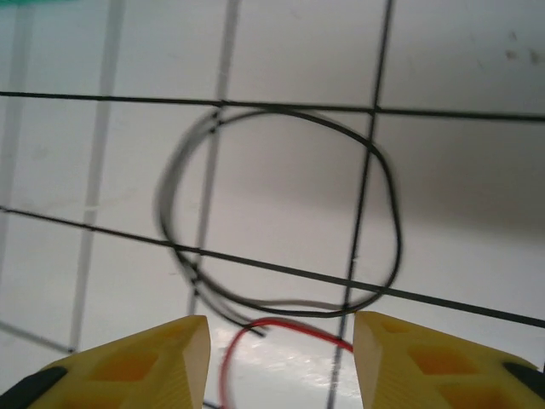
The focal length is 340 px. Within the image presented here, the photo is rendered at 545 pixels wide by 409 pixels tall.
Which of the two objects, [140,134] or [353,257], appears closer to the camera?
[353,257]

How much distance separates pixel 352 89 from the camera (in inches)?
7.71

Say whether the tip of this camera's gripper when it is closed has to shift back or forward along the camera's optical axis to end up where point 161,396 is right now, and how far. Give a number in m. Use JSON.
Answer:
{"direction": "back", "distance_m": 0.033}

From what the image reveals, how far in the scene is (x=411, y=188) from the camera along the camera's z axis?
7.25 inches

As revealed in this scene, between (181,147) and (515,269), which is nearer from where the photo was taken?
(515,269)

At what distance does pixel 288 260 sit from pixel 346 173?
2.46 inches

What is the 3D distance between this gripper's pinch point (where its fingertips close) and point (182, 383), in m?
0.03

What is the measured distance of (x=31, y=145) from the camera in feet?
0.92

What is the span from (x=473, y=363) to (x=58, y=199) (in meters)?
0.30

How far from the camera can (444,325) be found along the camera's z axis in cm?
17.7

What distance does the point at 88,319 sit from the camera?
257mm

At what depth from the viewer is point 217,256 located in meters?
0.22

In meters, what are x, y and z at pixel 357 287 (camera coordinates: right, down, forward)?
(0.049, 0.046, 0.192)

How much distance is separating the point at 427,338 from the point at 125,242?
0.735 ft

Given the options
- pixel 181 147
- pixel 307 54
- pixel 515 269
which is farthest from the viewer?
pixel 181 147

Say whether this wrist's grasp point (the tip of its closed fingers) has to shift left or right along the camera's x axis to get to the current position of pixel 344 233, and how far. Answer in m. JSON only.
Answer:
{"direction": "right", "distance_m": 0.040}

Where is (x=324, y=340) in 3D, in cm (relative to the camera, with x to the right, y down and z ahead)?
(3.0, 7.8, 19.7)

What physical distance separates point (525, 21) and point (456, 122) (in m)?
0.06

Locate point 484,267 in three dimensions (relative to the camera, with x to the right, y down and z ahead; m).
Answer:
(0.109, 0.030, 0.172)

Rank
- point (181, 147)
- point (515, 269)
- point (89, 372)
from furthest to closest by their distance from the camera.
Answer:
point (181, 147) → point (515, 269) → point (89, 372)

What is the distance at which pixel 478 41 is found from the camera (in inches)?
6.89

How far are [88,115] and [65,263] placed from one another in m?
0.12

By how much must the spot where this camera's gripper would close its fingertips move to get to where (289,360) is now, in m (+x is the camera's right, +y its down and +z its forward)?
(0.008, 0.058, 0.111)

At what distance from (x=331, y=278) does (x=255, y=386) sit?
0.281 feet

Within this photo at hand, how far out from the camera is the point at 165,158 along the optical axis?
9.31 inches

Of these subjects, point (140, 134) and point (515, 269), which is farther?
point (140, 134)

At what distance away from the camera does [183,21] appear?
9.22 inches
